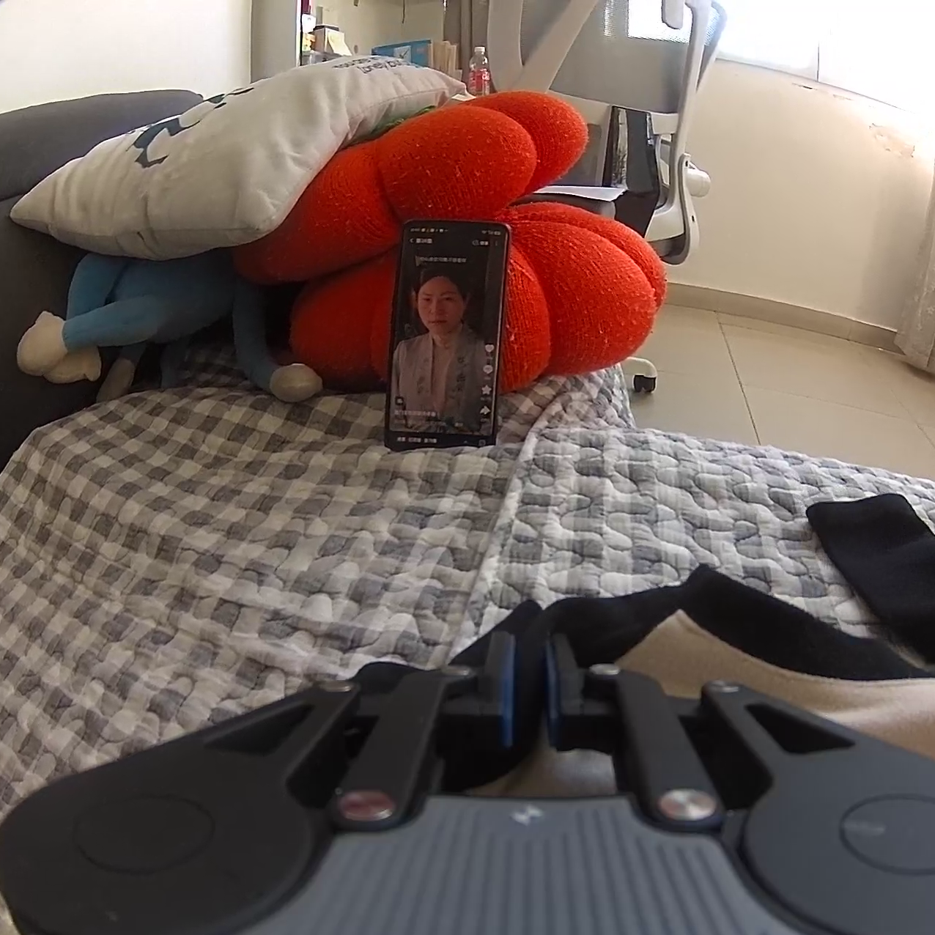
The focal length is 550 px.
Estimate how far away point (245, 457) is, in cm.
35.9
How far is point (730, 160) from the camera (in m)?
1.642
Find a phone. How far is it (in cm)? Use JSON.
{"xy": [449, 334], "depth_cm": 34.5}
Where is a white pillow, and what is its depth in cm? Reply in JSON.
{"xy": [226, 154], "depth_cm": 29.6}
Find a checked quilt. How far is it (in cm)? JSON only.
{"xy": [240, 557], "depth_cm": 27.3}
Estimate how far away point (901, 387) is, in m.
1.549
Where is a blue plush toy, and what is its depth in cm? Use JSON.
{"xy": [116, 316], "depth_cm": 35.5}
